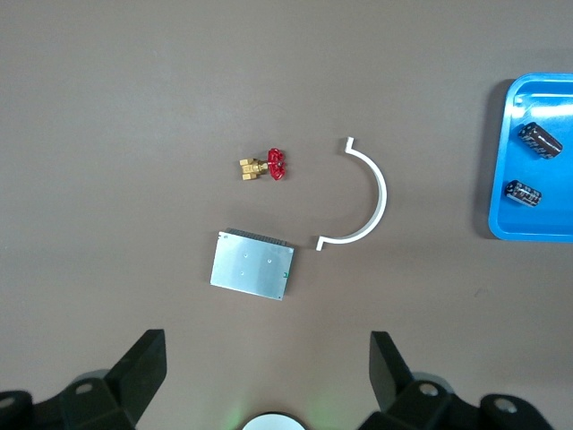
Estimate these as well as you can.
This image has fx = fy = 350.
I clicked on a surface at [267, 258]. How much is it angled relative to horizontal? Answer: 1°
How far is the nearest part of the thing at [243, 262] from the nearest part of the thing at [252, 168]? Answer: 8.7 centimeters
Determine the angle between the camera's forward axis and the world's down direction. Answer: 11°
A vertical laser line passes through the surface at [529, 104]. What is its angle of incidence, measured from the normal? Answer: 1°
